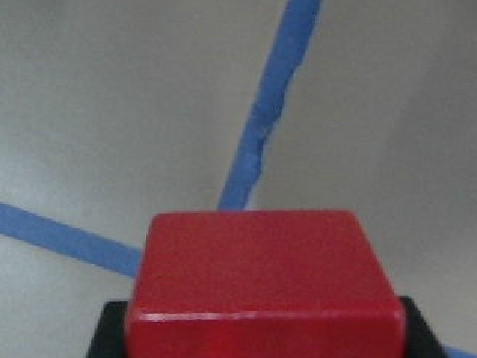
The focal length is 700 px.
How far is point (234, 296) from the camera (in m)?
0.127
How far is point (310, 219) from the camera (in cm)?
16.3
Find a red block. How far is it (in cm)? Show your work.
Location: (266, 320)
Edge pixels: (127, 328), (403, 328)
Span in the image = 403 - 127 = 276 px
Real span ≈ 4.9 cm
Distance from the camera = focal length × real span / span in the image = 700 × 4.9 / 276 = 12.4 cm
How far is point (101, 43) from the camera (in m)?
0.206
